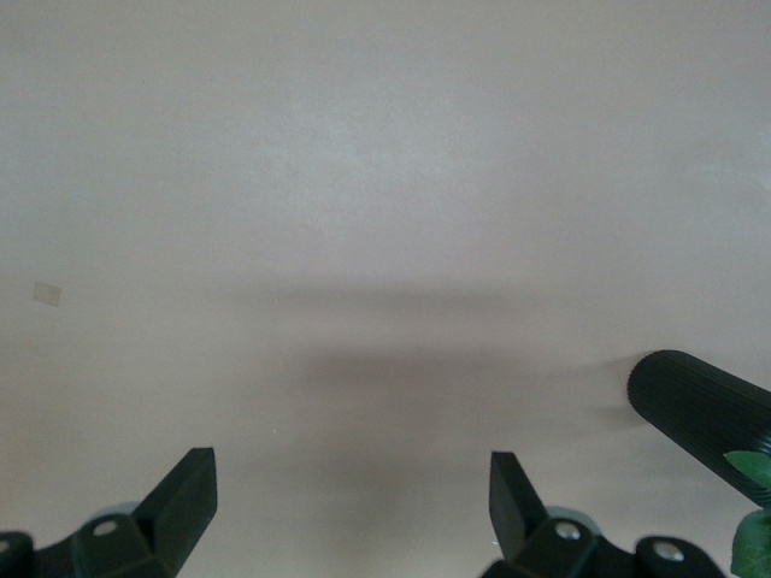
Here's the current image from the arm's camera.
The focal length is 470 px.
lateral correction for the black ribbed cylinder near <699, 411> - right
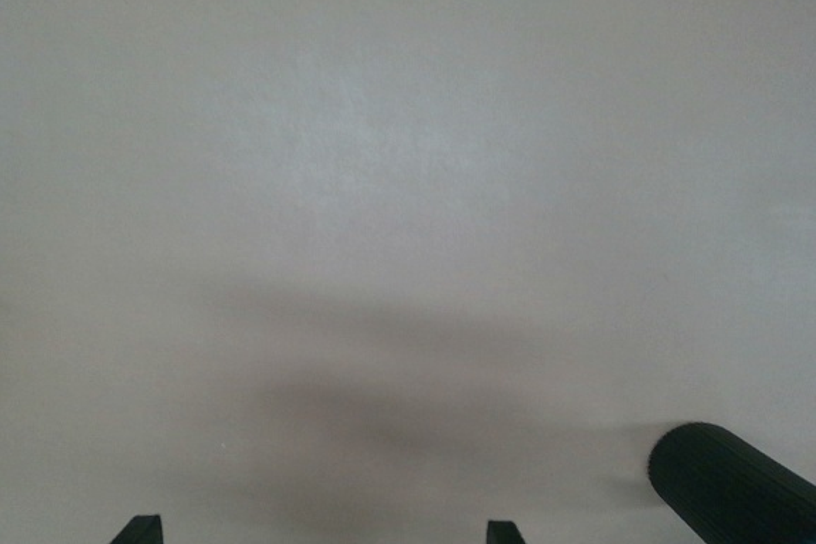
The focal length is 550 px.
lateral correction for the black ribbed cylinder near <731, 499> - right
